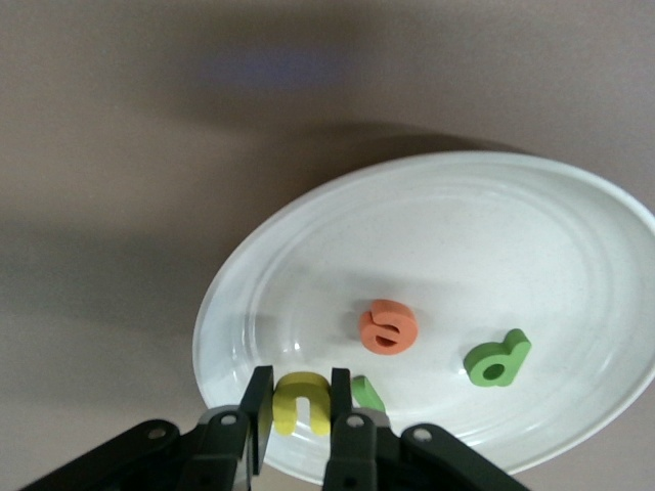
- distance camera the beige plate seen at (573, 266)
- About 16.4 centimetres
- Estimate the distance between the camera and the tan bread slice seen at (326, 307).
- There isn't a tan bread slice in this view.
